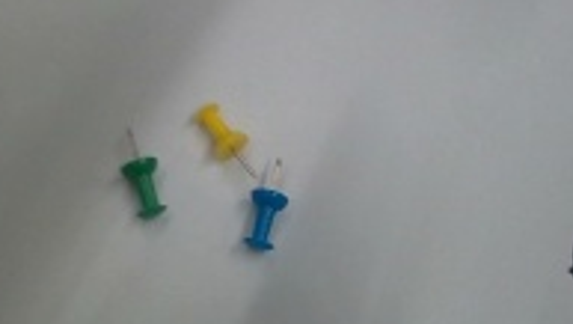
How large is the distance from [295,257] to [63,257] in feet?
0.177

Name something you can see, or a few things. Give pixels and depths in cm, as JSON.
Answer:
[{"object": "green pin", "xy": [143, 188], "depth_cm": 15.0}, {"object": "yellow pin", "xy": [218, 129], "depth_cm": 16.2}, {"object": "blue pin", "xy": [262, 215], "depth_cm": 15.5}]

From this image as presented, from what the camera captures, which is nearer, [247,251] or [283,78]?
[247,251]

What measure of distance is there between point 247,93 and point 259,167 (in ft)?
0.073

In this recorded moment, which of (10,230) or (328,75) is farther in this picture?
(328,75)

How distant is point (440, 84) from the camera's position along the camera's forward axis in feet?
0.619

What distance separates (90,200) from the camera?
0.151 metres

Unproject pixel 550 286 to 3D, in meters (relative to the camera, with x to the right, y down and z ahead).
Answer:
(0.063, 0.030, 0.168)

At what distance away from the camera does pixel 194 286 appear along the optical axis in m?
0.148

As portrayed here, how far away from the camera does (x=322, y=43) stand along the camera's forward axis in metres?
0.187

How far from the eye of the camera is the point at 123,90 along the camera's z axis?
0.166 metres

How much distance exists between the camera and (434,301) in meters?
0.159

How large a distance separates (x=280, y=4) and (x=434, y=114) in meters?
0.054

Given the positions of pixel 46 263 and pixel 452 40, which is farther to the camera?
pixel 452 40

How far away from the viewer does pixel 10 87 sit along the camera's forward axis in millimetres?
159

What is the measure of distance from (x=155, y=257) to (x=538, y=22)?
14.0 centimetres

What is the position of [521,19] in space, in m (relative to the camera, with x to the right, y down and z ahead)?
(0.072, -0.045, 0.207)

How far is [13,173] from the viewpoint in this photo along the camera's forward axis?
14.9cm
